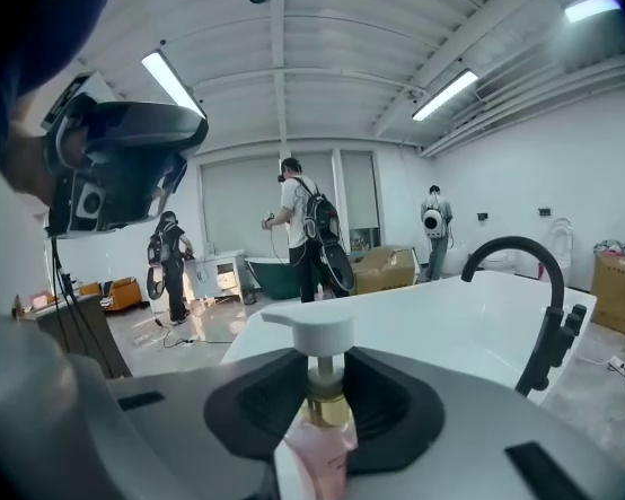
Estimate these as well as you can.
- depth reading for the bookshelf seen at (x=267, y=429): Not found.
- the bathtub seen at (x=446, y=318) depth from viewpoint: 0.5 meters.
